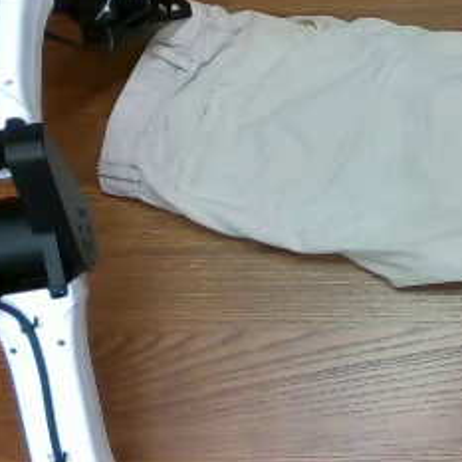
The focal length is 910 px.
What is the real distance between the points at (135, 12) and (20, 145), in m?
0.299
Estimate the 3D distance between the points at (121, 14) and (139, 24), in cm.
2.2
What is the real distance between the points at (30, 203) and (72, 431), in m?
0.174
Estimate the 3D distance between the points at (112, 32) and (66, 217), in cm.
32.1
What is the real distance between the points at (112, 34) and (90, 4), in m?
0.057
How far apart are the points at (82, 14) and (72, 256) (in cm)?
29.9
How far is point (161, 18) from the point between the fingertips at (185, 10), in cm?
6.6
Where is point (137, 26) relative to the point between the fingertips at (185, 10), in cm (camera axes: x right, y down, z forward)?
-3.2, 3.1, -7.3
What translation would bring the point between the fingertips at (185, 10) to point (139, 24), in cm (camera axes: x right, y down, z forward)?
-3.0, 2.9, -7.4
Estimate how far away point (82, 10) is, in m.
0.837
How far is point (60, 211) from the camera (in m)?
0.621
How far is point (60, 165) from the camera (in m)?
0.622
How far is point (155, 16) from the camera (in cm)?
88.7
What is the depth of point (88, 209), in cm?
67.9
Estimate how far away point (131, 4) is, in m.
0.862
